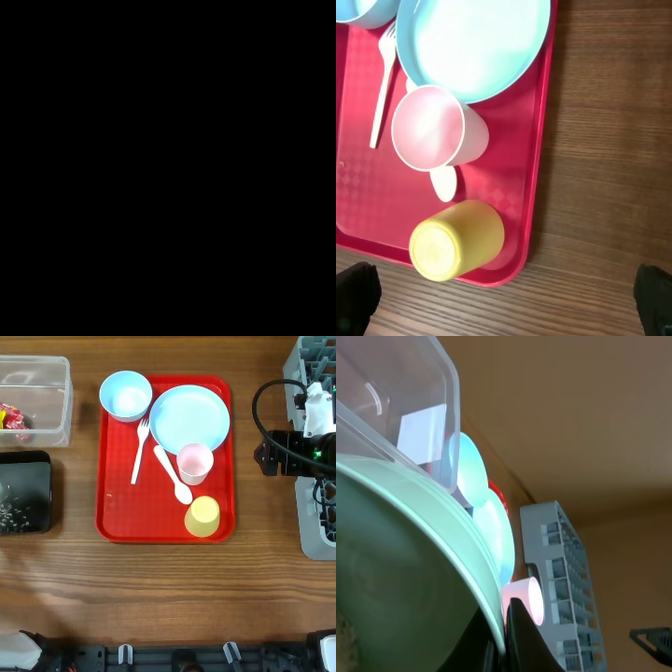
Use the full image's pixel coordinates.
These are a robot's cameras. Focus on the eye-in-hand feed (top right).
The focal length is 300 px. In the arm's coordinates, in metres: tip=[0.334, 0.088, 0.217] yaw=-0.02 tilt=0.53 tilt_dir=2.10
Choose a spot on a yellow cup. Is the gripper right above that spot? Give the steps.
Yellow cup: at (456, 242)
Spot straight below the gripper: (573, 205)
Gap right in the picture ~ -0.090 m
Gap up in the picture ~ -0.027 m
Picture right, in the arm's axes = (cos(yaw), sin(yaw)) = (cos(-0.02), sin(-0.02)) = (1.000, -0.020)
Picture up, in the arm's axes = (-sin(yaw), cos(yaw)) = (0.020, 1.000)
Move = gap right * picture right + gap up * picture up = -0.090 * (1.000, -0.020) + (-0.027) * (0.020, 1.000) = (-0.091, -0.025) m
Target = tip + move = (0.334, 0.088) + (-0.091, -0.025) = (0.243, 0.063) m
Length of the move = sqrt((-0.091)**2 + (-0.025)**2) = 0.094 m
Lined up (within 0.02 m)? 0.094 >= 0.02, so no
